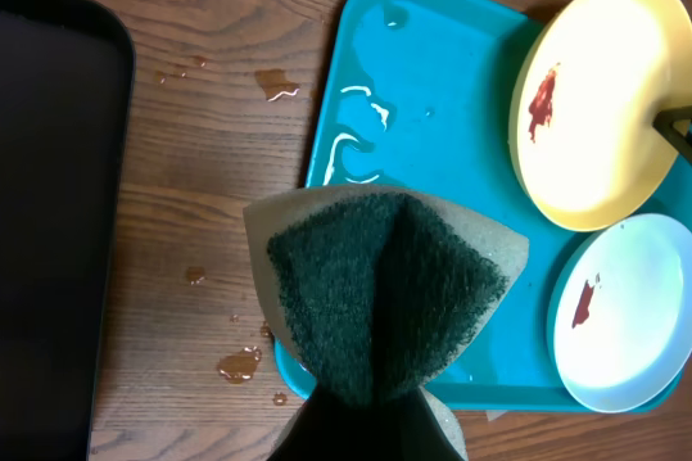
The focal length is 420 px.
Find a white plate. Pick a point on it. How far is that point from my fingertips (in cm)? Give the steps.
Where the fingertips would meet: pixel (361, 378), depth ≈ 9.5 cm
White plate: pixel (627, 308), depth ≈ 39.6 cm
Ahead = object depth − fingertip depth = 39.6 − 9.5 = 30.1 cm
Right of the fingertips ≈ 25.2 cm
Down from the fingertips ≈ 4.1 cm
Total distance = √(ahead² + right² + down²) = √(30.1² + 25.2² + 4.1²) = 39.5 cm
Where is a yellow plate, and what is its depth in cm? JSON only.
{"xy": [610, 67], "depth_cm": 33.4}
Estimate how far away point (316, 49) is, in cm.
27.5
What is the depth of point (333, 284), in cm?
6.9
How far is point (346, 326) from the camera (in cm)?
6.9
